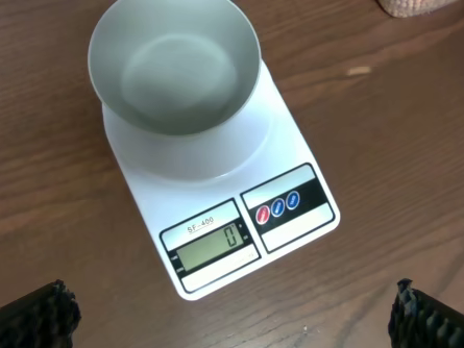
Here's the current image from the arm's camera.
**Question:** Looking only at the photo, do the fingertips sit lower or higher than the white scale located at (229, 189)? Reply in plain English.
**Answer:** The fingertips are lower in the photo.

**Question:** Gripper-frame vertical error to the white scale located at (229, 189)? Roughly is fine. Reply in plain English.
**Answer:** The gripper's vertical error to the white scale located at (229, 189), expressed in its own frame, is 5 cm down.

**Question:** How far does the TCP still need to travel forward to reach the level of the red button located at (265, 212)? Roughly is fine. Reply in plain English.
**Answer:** The gripper's remaining advance to be level with the red button located at (265, 212) is 18 cm.

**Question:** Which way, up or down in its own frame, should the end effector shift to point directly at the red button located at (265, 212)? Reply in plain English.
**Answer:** In the tool frame, the vertical direction toward the red button located at (265, 212) is down.

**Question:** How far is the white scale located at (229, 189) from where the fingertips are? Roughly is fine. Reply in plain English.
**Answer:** Distance from the fingertips to the white scale located at (229, 189): 19 cm.

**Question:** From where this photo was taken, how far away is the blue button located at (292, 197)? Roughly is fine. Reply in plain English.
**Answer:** The blue button located at (292, 197) is at a depth of 29 cm.

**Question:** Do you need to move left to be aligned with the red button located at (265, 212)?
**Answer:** nope

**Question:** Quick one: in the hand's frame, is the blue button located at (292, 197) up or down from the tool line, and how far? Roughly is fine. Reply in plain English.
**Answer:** The TCP, moving up or down in the gripper frame to center on the blue button located at (292, 197), needs to go 6 cm down.

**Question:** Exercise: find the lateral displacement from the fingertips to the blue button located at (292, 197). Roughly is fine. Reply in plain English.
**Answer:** To be in line with the blue button located at (292, 197), the fingertips should slide 5 cm right.

